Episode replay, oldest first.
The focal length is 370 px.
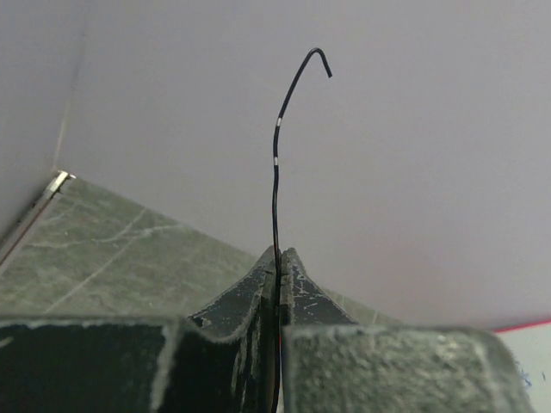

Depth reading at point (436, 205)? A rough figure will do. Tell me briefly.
The camera is separated from point (436, 205) by 56 cm.

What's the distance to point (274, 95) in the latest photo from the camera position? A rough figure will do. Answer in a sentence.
The z-distance from the camera to point (274, 95) in the latest photo is 47 cm.

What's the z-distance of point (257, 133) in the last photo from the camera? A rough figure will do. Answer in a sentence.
The z-distance from the camera to point (257, 133) in the last photo is 52 cm.

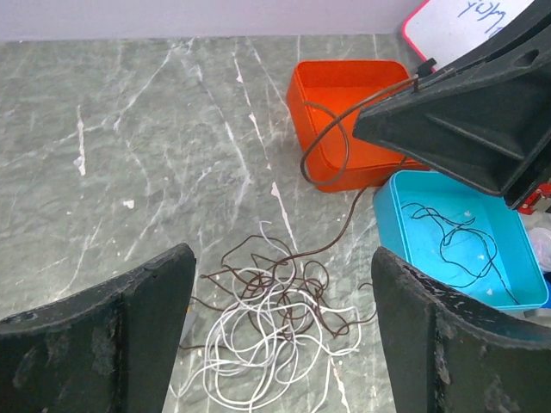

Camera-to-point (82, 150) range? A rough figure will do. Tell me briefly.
The camera sees point (82, 150) at a depth of 46 cm.

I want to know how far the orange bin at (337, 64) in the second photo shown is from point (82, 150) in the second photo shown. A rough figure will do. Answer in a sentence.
A string stretched from the orange bin at (337, 64) in the second photo shown to point (82, 150) in the second photo shown would measure 37 cm.

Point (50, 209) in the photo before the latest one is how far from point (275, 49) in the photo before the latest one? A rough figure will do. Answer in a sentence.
As the crow flies, point (275, 49) in the photo before the latest one to point (50, 209) in the photo before the latest one is 40 cm.

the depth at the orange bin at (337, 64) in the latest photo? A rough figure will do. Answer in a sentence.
In camera coordinates, the orange bin at (337, 64) in the latest photo has a depth of 55 cm.

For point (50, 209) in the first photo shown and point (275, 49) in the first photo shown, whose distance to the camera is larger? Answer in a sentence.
When point (50, 209) in the first photo shown and point (275, 49) in the first photo shown are compared by camera distance, the farther is point (50, 209) in the first photo shown.

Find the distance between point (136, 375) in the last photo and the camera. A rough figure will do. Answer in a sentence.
Point (136, 375) in the last photo has a depth from the camera of 10 cm.

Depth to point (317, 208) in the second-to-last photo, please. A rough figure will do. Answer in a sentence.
Point (317, 208) in the second-to-last photo sits 60 cm from the camera.

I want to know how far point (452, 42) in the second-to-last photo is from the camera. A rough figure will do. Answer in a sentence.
Point (452, 42) in the second-to-last photo lies at roughly 40 cm from the camera.

